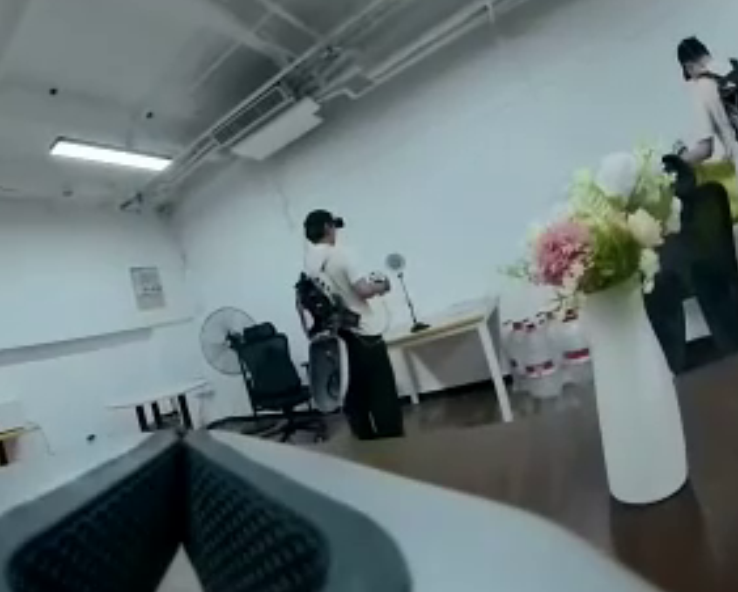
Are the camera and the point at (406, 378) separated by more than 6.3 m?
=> No
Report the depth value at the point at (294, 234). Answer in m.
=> 4.05 m
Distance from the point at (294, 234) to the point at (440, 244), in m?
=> 1.46 m
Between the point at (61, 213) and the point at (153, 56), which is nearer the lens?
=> The point at (153, 56)
